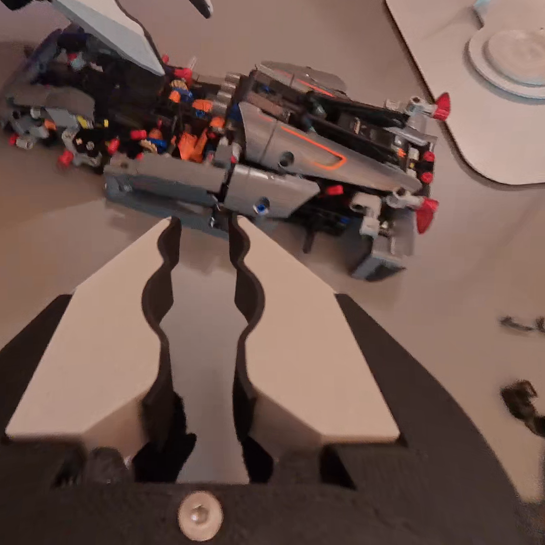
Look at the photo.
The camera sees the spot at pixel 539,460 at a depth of 22.4 cm.
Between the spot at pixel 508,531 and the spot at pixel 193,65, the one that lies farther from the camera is the spot at pixel 193,65.
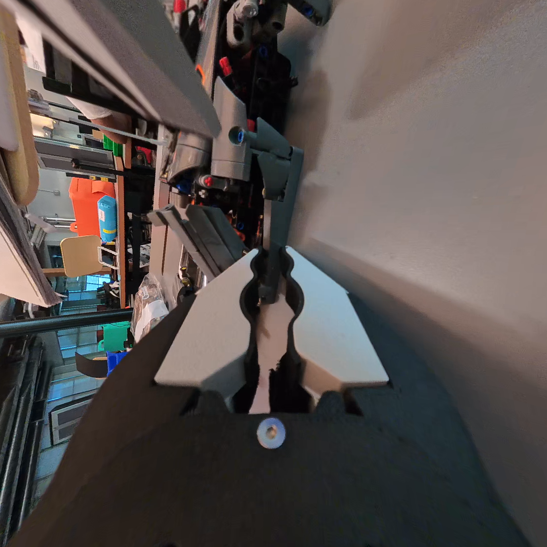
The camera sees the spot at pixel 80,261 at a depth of 173.1 cm.
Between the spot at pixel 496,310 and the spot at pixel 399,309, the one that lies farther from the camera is the spot at pixel 399,309.
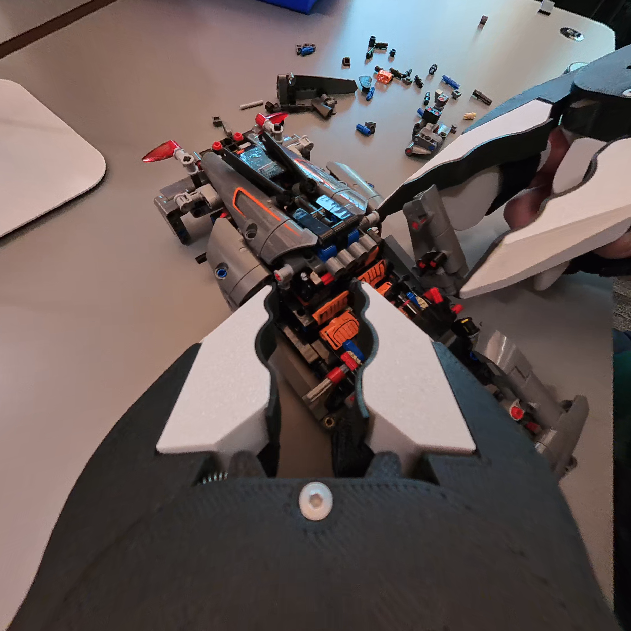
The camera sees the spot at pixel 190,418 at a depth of 6.8 cm.
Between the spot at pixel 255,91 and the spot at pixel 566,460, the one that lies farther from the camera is the spot at pixel 255,91.
